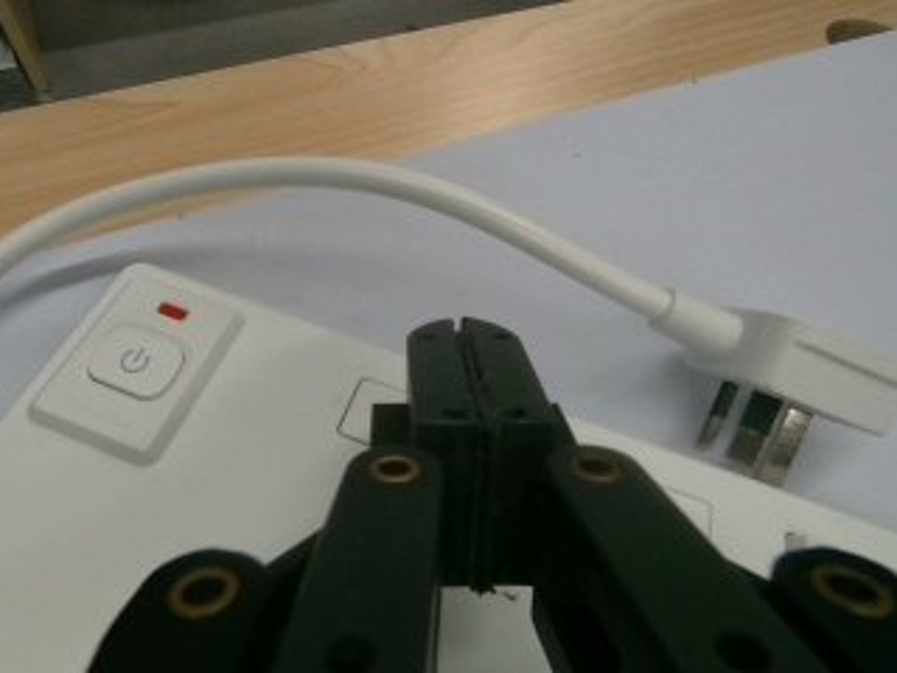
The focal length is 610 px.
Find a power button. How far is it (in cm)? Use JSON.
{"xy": [135, 360], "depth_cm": 12.5}
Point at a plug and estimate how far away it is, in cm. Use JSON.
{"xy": [808, 371], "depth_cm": 12.7}
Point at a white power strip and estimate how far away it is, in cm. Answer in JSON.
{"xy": [175, 441], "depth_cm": 11.9}
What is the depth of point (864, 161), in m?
0.218
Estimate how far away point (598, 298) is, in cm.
17.7
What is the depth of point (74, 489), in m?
0.113
